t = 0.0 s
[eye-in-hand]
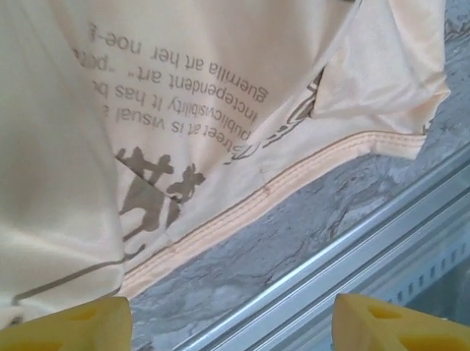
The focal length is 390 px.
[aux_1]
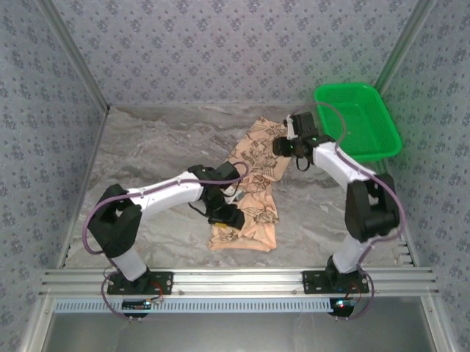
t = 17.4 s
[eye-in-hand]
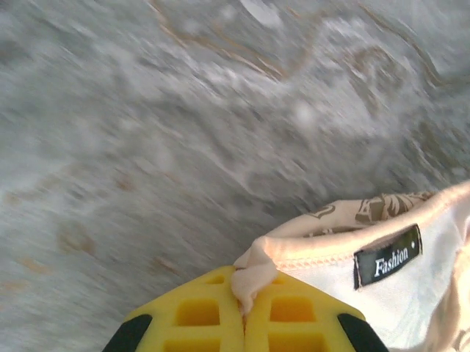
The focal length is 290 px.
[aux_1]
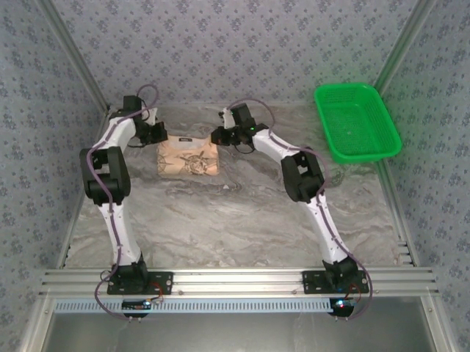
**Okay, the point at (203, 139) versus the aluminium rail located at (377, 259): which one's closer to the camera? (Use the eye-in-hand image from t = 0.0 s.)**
point at (203, 139)

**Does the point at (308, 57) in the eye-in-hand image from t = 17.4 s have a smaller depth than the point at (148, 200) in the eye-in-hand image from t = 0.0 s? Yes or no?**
No.

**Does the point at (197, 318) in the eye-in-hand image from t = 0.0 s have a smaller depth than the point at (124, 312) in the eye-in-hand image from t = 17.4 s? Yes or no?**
No.

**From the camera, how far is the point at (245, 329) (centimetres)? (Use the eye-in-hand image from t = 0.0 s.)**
22.7

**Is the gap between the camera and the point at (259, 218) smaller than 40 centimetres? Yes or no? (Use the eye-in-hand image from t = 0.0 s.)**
Yes.

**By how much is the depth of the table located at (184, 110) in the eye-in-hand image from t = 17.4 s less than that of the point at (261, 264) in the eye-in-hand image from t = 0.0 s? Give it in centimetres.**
5.2

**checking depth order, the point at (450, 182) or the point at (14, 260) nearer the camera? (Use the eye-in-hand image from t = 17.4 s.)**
point at (14, 260)

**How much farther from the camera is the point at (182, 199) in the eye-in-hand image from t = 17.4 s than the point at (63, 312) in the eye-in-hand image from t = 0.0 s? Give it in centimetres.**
7.0

